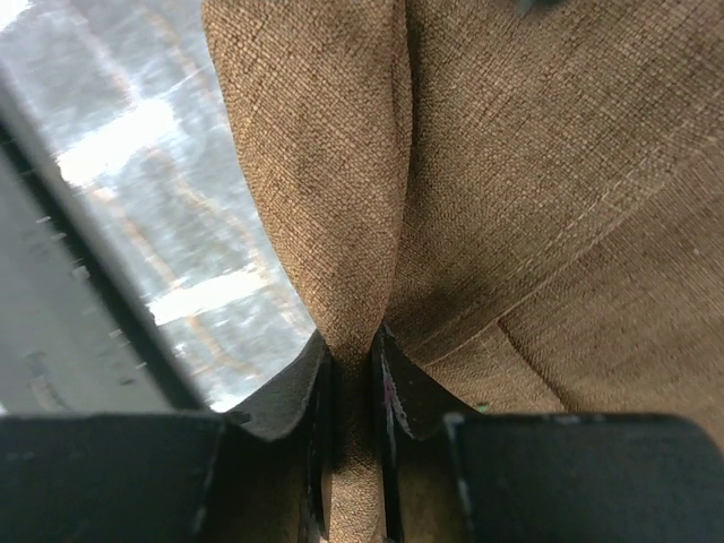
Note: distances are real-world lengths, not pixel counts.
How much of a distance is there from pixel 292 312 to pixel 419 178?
0.07m

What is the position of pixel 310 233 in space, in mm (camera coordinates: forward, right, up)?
(106, -12, 9)

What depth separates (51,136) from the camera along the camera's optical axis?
0.16 m

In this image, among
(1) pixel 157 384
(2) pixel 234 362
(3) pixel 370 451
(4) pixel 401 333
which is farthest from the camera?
(1) pixel 157 384

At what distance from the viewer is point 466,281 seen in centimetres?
13.4

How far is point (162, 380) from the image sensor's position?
0.20 meters

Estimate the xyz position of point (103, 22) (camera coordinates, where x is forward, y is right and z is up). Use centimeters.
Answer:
(13.7, -8.0, 7.8)

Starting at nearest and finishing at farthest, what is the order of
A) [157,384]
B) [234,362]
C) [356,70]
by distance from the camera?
[356,70] → [234,362] → [157,384]

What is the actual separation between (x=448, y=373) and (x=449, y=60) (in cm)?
9.6

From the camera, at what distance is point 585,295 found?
0.428 ft

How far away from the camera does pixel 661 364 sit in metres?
0.14

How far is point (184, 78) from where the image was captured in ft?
0.45

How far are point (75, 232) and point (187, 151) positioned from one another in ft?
0.23

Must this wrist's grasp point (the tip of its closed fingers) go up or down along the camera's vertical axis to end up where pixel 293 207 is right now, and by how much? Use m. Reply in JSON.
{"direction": "up", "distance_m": 0.036}

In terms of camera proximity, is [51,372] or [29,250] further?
[51,372]

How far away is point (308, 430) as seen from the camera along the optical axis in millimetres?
66

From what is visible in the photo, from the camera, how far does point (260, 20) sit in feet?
0.30

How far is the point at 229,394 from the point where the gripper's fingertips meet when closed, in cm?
7.6

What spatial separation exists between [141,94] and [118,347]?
11.4 centimetres

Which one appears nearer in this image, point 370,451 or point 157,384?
point 370,451

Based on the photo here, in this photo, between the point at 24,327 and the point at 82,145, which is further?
the point at 24,327

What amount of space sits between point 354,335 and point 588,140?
0.08 meters

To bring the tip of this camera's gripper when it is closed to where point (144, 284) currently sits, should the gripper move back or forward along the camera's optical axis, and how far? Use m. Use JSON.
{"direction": "forward", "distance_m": 0.030}

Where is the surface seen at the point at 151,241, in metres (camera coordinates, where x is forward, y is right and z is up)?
(0.168, -0.080, 0.012)

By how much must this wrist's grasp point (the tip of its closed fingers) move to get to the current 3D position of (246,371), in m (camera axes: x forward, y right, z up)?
(0.034, -0.045, -0.020)

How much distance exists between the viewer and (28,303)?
0.20 metres

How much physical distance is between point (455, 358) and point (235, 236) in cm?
8.6
